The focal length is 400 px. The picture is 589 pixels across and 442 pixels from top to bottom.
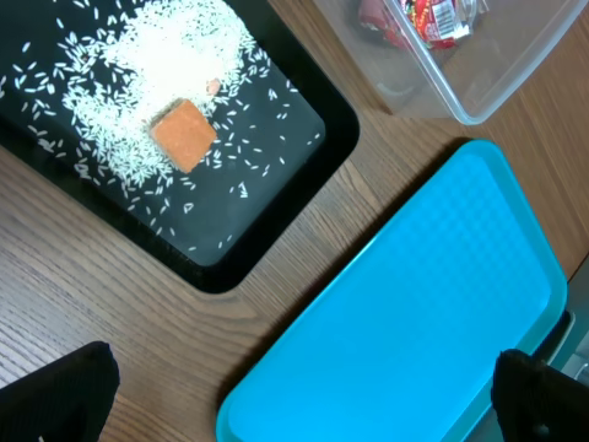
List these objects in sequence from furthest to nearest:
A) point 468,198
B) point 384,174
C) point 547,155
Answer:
point 547,155 > point 468,198 > point 384,174

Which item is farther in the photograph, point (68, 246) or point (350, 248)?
point (350, 248)

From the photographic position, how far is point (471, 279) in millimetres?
458

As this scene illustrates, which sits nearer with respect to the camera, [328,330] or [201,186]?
[201,186]

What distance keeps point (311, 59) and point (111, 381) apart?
27.4 centimetres

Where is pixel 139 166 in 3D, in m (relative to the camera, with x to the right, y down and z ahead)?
(-0.116, -0.041, 0.300)

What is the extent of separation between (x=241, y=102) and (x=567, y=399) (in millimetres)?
297

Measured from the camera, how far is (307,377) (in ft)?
1.30

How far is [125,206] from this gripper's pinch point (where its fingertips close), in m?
0.25

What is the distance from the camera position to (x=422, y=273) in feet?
1.40

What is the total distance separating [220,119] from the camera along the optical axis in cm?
31.7

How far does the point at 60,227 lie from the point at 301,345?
0.23 metres

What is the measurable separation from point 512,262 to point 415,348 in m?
0.16

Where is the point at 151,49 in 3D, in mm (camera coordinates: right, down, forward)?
(-103, -124, 290)

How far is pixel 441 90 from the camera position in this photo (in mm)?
282

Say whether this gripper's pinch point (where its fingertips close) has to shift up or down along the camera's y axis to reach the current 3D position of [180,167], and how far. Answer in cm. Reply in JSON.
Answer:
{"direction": "up", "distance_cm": 7.3}

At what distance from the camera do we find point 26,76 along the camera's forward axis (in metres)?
0.27

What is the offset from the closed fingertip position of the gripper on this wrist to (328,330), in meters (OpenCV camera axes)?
(0.032, 0.075, 0.299)

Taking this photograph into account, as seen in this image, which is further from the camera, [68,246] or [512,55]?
[512,55]

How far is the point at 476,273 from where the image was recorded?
0.46 meters

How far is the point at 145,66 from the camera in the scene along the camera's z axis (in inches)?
11.43

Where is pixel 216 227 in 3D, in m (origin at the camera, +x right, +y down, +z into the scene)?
(-0.064, 0.006, 0.332)

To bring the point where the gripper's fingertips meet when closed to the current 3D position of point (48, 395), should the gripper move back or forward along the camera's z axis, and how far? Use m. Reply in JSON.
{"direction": "back", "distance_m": 0.023}

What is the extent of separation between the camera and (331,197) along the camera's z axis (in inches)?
14.64

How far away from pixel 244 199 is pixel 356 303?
0.16 m

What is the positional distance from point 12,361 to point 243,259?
0.18 metres

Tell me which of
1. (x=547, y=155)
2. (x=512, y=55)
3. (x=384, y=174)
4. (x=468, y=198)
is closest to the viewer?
(x=512, y=55)
